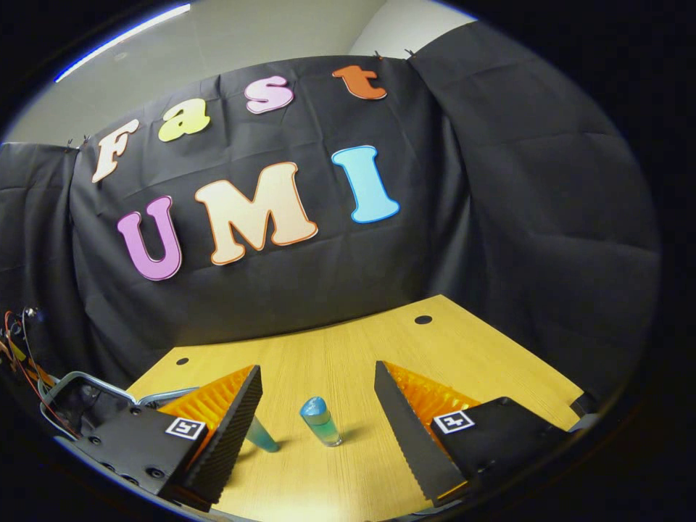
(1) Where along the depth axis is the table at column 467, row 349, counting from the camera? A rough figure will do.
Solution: About 50 cm
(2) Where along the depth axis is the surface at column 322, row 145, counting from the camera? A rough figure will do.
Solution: About 74 cm
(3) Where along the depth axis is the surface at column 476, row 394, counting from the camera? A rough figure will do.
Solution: About 34 cm
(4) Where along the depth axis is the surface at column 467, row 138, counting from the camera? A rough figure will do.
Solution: About 77 cm
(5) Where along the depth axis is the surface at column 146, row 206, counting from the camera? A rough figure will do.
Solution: About 62 cm
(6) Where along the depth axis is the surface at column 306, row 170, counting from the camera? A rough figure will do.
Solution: About 74 cm
